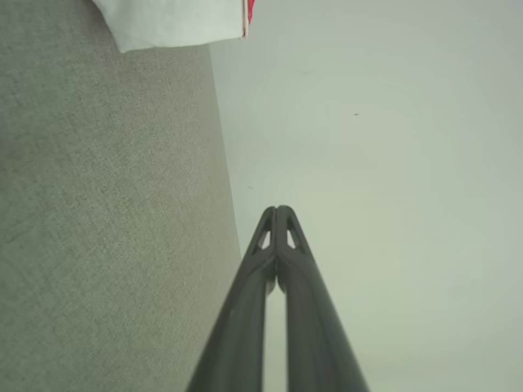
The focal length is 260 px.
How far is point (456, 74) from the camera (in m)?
0.448
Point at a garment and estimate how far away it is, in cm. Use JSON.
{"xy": [171, 24], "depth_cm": 13.8}
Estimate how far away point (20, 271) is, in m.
0.116
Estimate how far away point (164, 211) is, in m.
0.231
